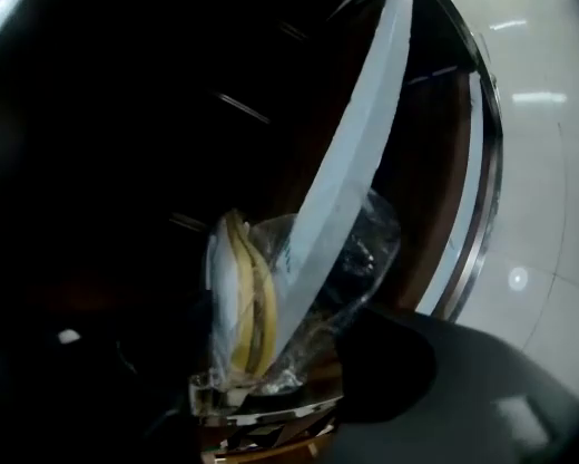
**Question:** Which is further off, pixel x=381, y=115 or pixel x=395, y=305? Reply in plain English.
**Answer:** Pixel x=395, y=305 is deeper.

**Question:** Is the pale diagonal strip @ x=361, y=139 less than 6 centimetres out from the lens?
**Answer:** No

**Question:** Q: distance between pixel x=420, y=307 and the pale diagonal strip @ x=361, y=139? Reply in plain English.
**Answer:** It comes to 32 centimetres.

